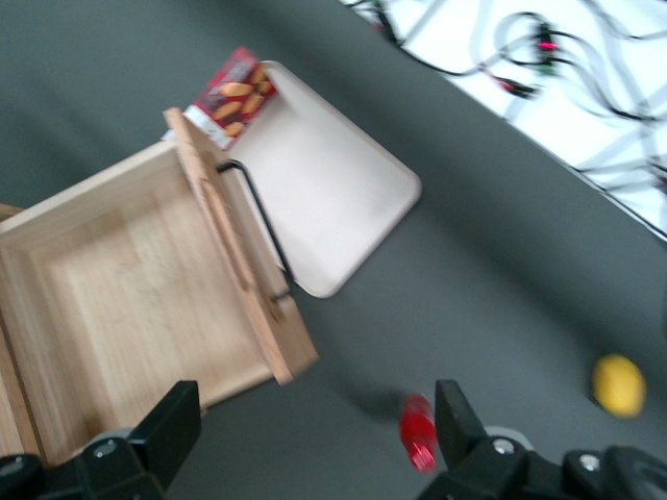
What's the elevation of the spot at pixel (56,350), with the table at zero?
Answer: Approximately 29.3 centimetres.
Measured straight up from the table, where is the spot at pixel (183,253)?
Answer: Approximately 27.5 centimetres.
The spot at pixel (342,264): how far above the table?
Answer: Approximately 0.0 centimetres.
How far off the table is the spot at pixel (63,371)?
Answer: Approximately 29.2 centimetres.
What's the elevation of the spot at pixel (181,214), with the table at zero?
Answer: Approximately 27.5 centimetres.
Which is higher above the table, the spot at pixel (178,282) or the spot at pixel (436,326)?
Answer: The spot at pixel (178,282).
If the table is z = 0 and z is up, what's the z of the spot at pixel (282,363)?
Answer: Approximately 32.9 centimetres.
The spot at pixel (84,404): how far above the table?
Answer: Approximately 28.3 centimetres.
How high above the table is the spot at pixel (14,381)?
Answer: Approximately 34.6 centimetres.
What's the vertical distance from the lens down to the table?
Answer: Approximately 68.2 centimetres.
